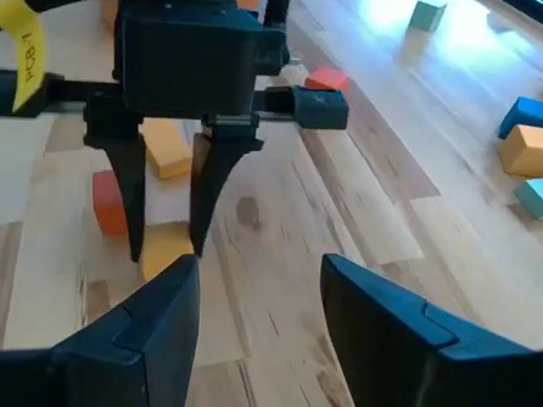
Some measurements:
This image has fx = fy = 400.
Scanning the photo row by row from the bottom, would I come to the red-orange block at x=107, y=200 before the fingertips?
no

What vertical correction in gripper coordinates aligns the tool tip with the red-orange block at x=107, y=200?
3.0 cm down

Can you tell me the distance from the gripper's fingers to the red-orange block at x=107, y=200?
16.4 cm

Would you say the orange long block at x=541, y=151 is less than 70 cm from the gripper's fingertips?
yes

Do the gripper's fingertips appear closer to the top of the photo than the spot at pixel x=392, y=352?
yes

